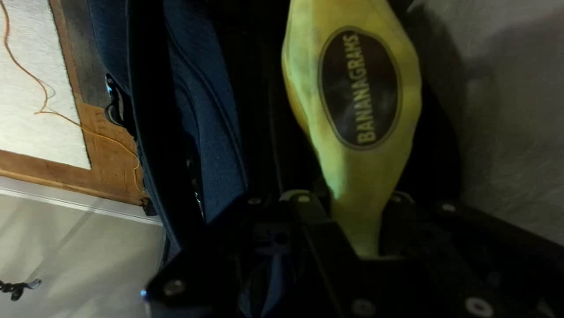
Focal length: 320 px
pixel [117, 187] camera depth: 7.4 ft
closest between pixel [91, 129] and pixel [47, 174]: pixel [91, 129]
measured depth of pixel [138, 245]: 7.7 ft
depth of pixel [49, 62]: 4.5 ft
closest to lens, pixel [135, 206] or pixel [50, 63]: pixel [50, 63]
